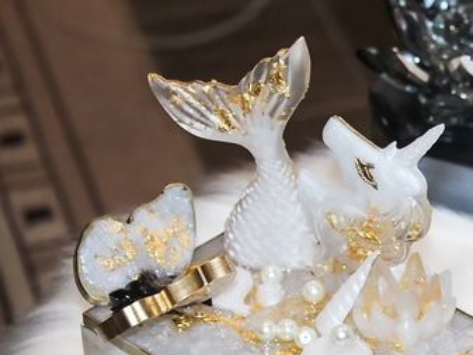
Q: Of the white mermaid tail figurine seen at (275, 178) and the spot at pixel (468, 152), which one is farther from the camera?
A: The spot at pixel (468, 152).
Q: Of the spot at pixel (435, 28) and the spot at pixel (166, 247), which one is farther from the camera?
A: The spot at pixel (435, 28).
Q: Range to the spot at pixel (344, 334)?
A: About 34.0 inches.
Q: Between the spot at pixel (344, 334) and the white mermaid tail figurine seen at (275, 178), how far is it?
A: About 3.0 inches.
